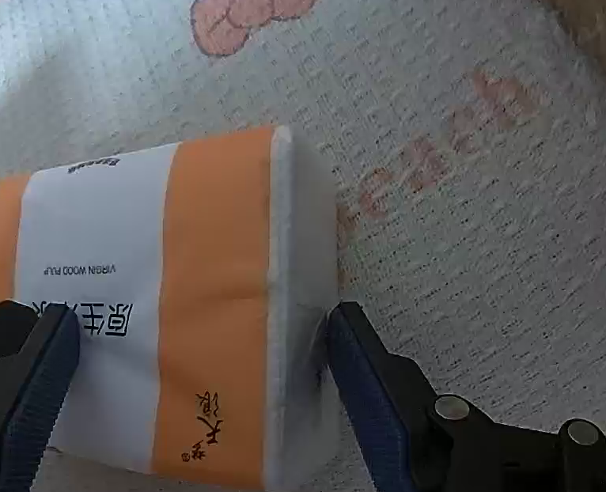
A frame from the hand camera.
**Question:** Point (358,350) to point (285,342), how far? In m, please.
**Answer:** I get 0.016 meters.

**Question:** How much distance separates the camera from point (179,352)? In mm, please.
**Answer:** Roughly 108 millimeters.

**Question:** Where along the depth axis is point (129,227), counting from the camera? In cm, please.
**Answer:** 11.6 centimeters or so.

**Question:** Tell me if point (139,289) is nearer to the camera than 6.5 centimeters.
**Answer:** No.

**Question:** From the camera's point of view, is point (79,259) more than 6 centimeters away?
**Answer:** Yes.

